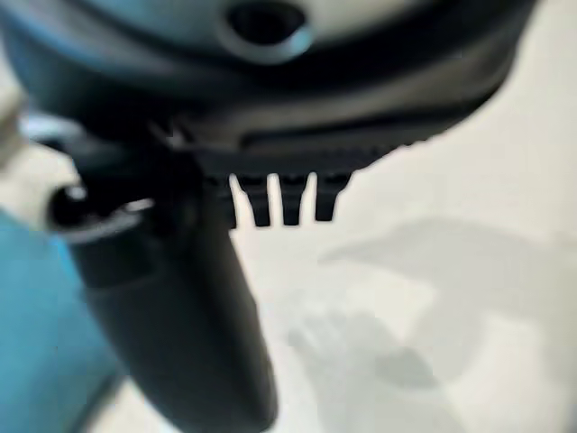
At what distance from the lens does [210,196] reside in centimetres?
6.5

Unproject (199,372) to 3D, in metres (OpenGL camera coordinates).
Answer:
(-0.022, -0.037, -0.069)

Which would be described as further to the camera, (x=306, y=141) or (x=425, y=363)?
(x=425, y=363)

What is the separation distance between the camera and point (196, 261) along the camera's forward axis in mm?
61

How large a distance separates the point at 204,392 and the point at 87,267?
0.04 meters

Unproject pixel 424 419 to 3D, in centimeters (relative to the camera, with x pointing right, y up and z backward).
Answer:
(9.3, -13.1, -18.5)

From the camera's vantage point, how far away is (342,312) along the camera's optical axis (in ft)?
0.86

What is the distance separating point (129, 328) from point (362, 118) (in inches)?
2.63

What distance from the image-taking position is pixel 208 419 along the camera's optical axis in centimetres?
7.7

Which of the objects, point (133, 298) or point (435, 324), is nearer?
point (133, 298)

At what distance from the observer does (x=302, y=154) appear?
6.1cm

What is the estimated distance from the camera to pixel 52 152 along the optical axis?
0.51m

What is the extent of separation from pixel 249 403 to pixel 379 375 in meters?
0.17

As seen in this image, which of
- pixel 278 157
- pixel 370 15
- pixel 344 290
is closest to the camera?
pixel 370 15

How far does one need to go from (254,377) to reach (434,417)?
0.17 metres

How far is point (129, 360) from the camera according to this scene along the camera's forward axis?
6.5cm

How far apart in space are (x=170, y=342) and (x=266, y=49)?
64 mm

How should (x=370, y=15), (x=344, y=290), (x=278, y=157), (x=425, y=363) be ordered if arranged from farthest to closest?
(x=344, y=290) > (x=425, y=363) > (x=278, y=157) > (x=370, y=15)

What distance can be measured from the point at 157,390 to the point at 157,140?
6.1cm

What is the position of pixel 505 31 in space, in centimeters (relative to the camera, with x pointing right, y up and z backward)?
(3.6, 3.2, -4.4)

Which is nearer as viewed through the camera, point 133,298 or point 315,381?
point 133,298

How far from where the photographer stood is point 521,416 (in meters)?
0.16

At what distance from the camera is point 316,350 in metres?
0.26
